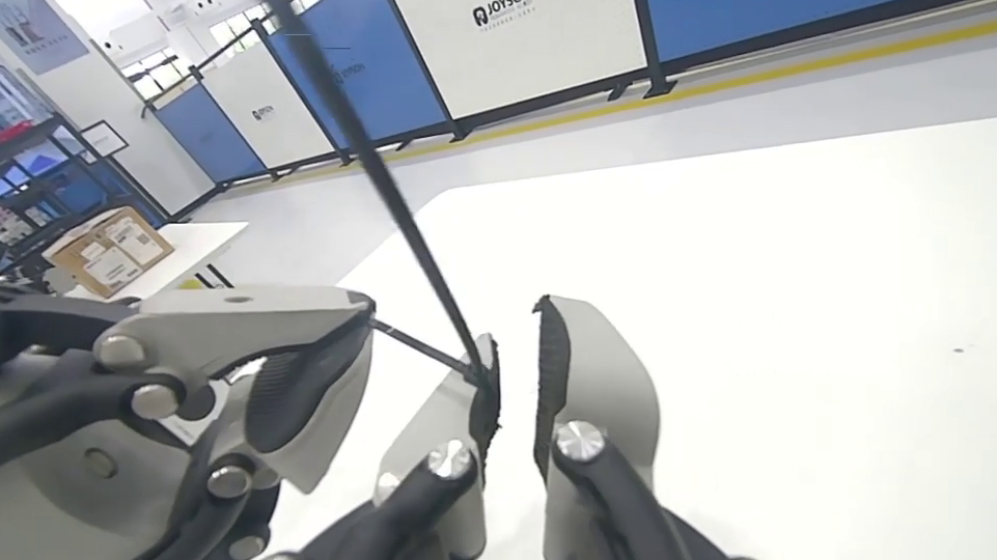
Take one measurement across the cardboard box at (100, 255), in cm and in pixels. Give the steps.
Physical size ≈ 22.8 cm
Opposite edges: (73, 276), (146, 222)
Size in the image = sqrt((146 - 73)^2 + (276 - 222)^2) = 91 px
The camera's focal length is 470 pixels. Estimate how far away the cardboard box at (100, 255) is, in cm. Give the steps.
Distance = focal length * physical size / size in the image = 470 * 22.8 / 91 = 117.8 cm
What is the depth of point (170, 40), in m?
4.279
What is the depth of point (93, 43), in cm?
396.5
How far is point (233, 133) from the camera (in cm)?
404.7
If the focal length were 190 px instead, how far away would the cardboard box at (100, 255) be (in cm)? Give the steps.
Distance = focal length * physical size / size in the image = 190 * 22.8 / 91 = 47.6 cm
